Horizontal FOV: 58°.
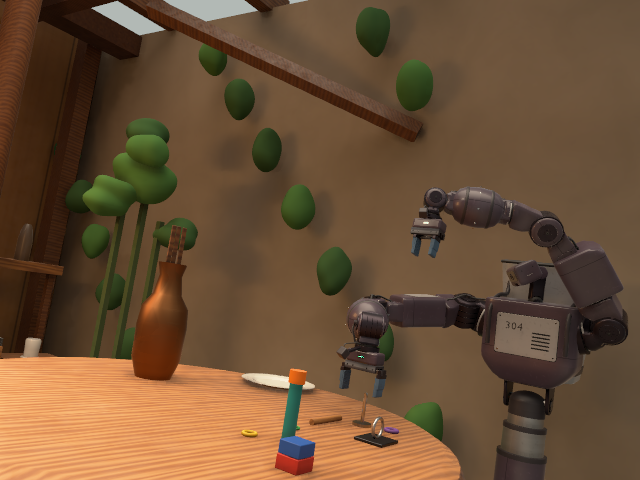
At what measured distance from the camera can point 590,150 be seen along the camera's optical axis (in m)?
2.455

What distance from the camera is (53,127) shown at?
441.4 centimetres

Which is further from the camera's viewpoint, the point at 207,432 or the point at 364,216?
the point at 364,216

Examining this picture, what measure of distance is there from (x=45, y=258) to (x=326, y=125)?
2.338m

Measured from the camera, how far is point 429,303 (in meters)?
1.977

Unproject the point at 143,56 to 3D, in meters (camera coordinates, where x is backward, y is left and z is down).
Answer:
(-4.373, 1.341, -1.394)

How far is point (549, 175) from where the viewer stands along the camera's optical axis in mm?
2534

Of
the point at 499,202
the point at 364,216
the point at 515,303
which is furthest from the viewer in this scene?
the point at 364,216

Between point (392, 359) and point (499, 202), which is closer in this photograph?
point (499, 202)

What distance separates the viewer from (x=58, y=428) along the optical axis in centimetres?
111.2

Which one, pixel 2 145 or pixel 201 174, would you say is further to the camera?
pixel 201 174

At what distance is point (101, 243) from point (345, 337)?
2.015 m

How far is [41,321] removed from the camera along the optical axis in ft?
12.466

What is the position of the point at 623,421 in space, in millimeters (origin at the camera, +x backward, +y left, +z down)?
(-2221, -1171, 700)

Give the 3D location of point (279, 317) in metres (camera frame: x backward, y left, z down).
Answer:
(-3.233, 0.228, 0.435)

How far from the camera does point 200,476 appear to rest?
3.175 feet

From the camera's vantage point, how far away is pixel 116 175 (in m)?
2.842

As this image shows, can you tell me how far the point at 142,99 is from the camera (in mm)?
4289

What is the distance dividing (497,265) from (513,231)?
0.551ft

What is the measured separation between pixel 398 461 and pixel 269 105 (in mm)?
2686

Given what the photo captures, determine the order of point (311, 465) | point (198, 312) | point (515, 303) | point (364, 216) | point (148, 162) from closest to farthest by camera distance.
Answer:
point (311, 465) → point (515, 303) → point (148, 162) → point (364, 216) → point (198, 312)

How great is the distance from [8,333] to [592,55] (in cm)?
417.3

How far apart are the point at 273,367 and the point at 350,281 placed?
67.1 cm
